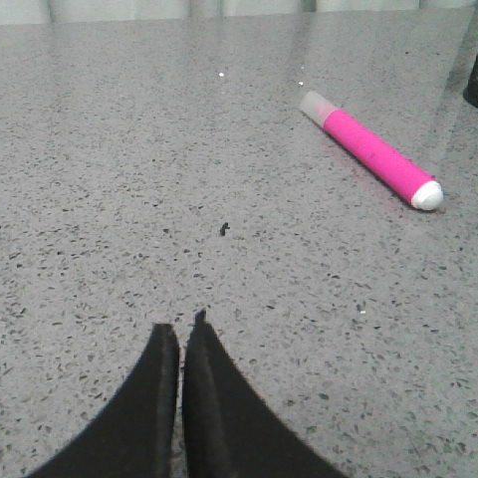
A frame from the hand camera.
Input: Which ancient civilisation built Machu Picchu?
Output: The Inca
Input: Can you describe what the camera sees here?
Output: A speckled grey surface, like granite, fills most of the view, with a bright pink, pen-like object with whitish ends lying toward the upper right. Two dark gripper fingers reach in from the bottom, and part of a black object shows at the right edge. A pale strip runs along the top behind the surface.
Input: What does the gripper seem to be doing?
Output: It may be about to pick something up from the speckled surface, but it isn't holding anything visible yet.
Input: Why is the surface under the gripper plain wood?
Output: It isn't wood; it's a speckled grey surface that looks like granite.
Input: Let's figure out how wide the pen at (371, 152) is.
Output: ~0.6 inches
